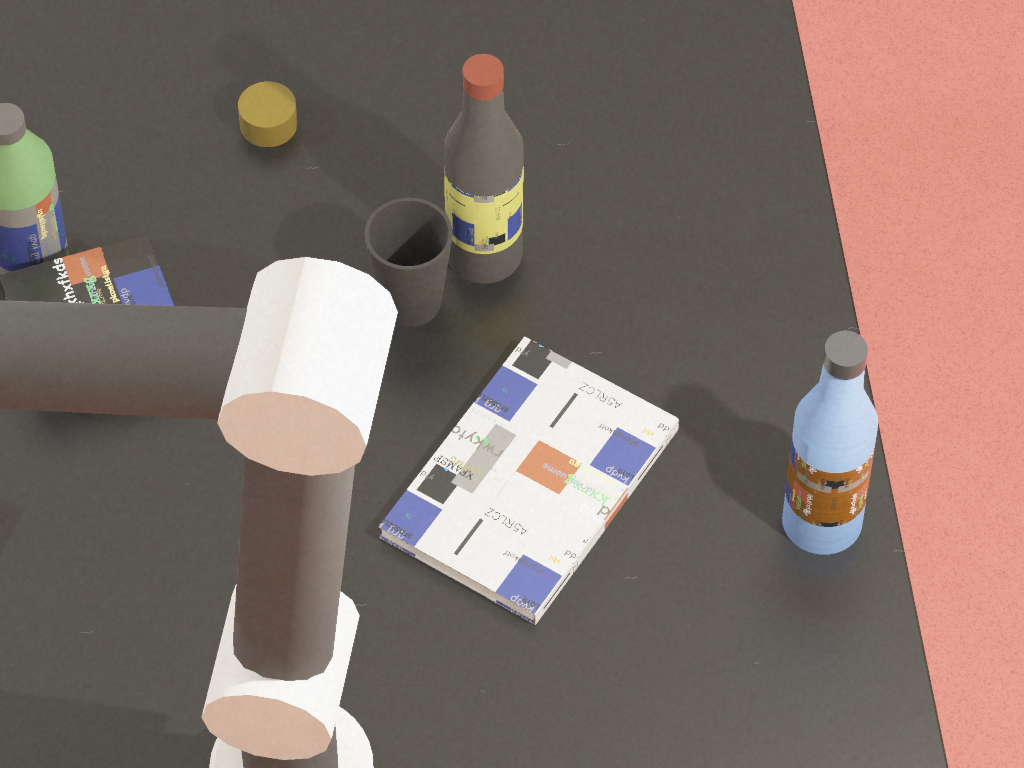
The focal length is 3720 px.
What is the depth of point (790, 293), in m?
2.90
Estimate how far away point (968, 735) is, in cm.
339.7
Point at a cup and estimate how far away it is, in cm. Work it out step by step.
Location: (410, 256)
Endpoints: (369, 255), (446, 268)
Span in pixels = √((446 - 369)² + (268 - 255)²) = 78 px
True span ≈ 6.0 cm
Depth = focal length × true span / span in pixels = 3720 × 6.0 / 78 = 286.2 cm
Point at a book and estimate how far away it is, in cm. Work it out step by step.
Location: (529, 479)
Endpoints: (456, 425), (602, 531)
Span in pixels = √((602 - 456)² + (531 - 425)²) = 180 px
True span ≈ 14.2 cm
Depth = focal length × true span / span in pixels = 3720 × 14.2 / 180 = 293.5 cm
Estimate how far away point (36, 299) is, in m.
2.81
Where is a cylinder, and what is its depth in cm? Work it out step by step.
Location: (267, 114)
Endpoints: (267, 82), (267, 146)
Span in pixels = 146 - 82 = 64 px
True span ≈ 5.2 cm
Depth = focal length × true span / span in pixels = 3720 × 5.2 / 64 = 302.2 cm
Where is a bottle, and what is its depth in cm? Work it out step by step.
Location: (484, 178)
Endpoints: (444, 168), (522, 168)
Span in pixels = 522 - 444 = 78 px
True span ≈ 5.9 cm
Depth = focal length × true span / span in pixels = 3720 × 5.9 / 78 = 281.4 cm
